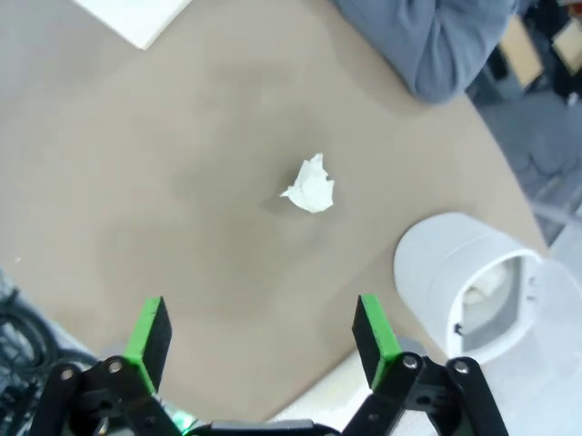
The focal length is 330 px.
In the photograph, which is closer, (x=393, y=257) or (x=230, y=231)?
(x=230, y=231)

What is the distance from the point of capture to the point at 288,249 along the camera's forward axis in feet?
1.238

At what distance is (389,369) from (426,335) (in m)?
0.413

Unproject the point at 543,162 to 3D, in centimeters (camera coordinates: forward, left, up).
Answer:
(135.4, -131.6, 33.1)

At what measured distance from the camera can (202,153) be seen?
1.092ft

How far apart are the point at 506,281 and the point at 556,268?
0.086m

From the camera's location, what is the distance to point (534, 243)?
1.420 feet

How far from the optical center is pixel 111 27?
276mm

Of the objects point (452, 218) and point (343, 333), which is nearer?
point (452, 218)

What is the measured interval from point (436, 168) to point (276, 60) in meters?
0.224

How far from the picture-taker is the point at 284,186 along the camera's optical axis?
355 mm

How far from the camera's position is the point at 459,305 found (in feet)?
0.900

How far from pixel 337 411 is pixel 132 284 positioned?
0.365 metres

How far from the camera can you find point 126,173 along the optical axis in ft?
1.075

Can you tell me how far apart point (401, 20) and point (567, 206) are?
1.970 meters

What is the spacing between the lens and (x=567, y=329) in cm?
21.6

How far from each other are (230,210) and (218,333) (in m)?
0.165

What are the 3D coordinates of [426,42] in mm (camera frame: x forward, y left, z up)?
(257, -125, 170)

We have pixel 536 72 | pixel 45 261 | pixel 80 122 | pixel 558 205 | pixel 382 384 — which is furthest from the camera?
pixel 558 205

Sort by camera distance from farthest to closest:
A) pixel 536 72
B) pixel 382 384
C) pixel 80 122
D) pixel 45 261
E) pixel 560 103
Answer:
pixel 560 103
pixel 536 72
pixel 45 261
pixel 80 122
pixel 382 384

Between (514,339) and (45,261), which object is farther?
(45,261)

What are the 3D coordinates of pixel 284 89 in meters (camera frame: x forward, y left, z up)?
(0.324, 0.008, 0.141)

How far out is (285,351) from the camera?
0.422 metres
